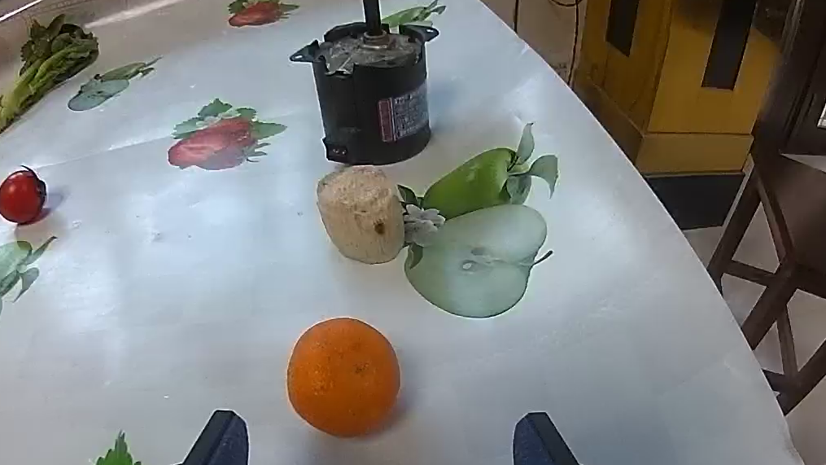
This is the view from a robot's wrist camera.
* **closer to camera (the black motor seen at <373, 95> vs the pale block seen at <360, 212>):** pale block
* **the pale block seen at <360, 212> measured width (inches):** 1.3
